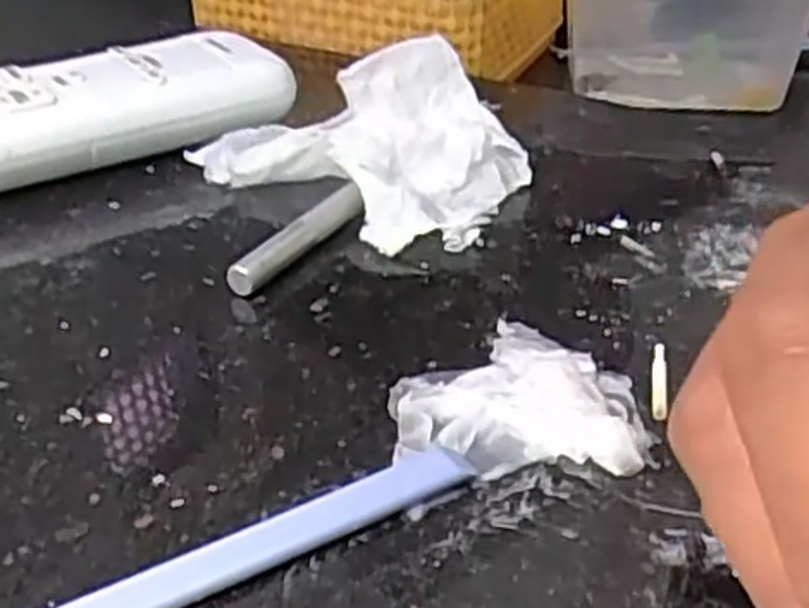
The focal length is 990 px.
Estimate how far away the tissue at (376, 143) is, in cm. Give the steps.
Edges: (207, 181), (453, 47)
Actual size ≈ 8.1 cm
Size in the image = √((453 - 207)² + (181 - 47)²) = 280 px
Depth = focal length × actual size / size in the image = 990 × 8.1 / 280 = 28.6 cm
